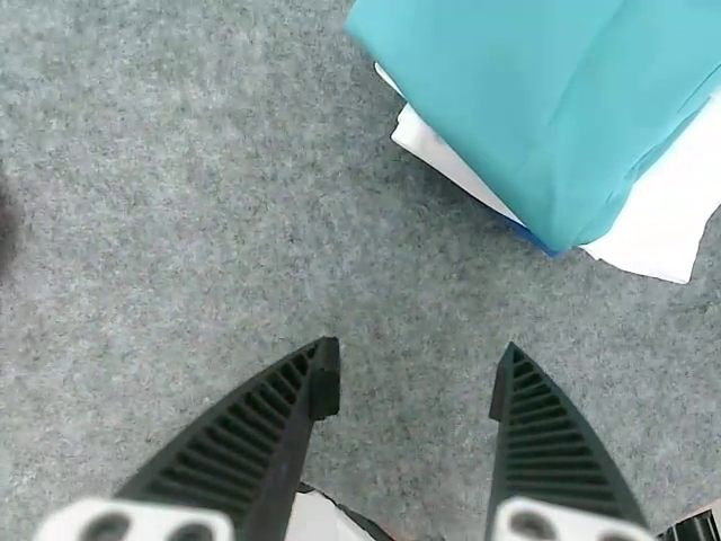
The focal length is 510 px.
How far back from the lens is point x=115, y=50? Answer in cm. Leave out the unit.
24.4
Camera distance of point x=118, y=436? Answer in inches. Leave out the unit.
9.5
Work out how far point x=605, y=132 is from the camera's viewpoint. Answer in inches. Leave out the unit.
7.7
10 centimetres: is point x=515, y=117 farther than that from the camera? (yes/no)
yes
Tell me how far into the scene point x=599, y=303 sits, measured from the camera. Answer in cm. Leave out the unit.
26.7
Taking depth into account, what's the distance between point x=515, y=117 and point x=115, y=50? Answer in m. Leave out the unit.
0.190
